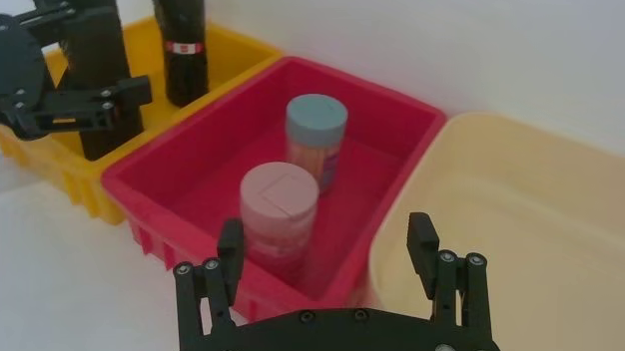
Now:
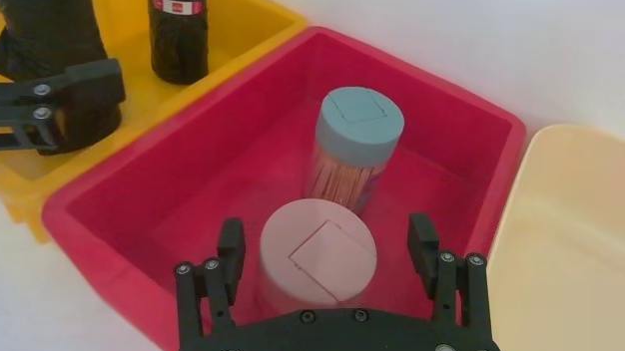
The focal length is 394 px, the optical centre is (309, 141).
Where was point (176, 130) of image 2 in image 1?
[185, 128]
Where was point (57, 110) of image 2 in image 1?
[115, 105]
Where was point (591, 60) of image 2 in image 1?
[483, 63]
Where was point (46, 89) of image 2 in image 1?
[108, 92]
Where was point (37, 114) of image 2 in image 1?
[104, 105]
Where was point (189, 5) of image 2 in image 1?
[192, 46]
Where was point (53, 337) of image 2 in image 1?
[105, 273]
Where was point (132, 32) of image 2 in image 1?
[149, 71]
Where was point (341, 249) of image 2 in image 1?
[293, 188]
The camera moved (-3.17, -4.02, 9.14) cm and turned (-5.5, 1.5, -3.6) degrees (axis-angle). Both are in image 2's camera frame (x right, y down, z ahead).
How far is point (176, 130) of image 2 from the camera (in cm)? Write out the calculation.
In image 1: (185, 128)
Lens distortion: small
Without the rotation = (185, 128) rotated by (5.5, -1.5, 3.6) degrees = (175, 81)
Parallax in y = 81 - 130 = -49 px
Pixels from centre = 81 - 141 = -60 px
Depth = (focal length * move down - pixels from centre * move ahead) / parallax = (394 * (-4.02) - (-60) * 9.14) / (-49) = (-1583.88 - (-548.4)) / (-49) = -1035.48 / (-49) = 21.1 cm
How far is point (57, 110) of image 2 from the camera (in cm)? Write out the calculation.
In image 1: (115, 105)
Lens distortion: small
Without the rotation = (115, 105) rotated by (5.5, -1.5, 3.6) degrees = (103, 53)
Parallax in y = 53 - 110 = -57 px
Pixels from centre = 53 - 141 = -88 px
Depth = (focal length * move down - pixels from centre * move ahead) / parallax = (394 * (-4.02) - (-88) * 9.14) / (-57) = (-1583.88 - (-804.32)) / (-57) = -779.56 / (-57) = 13.7 cm
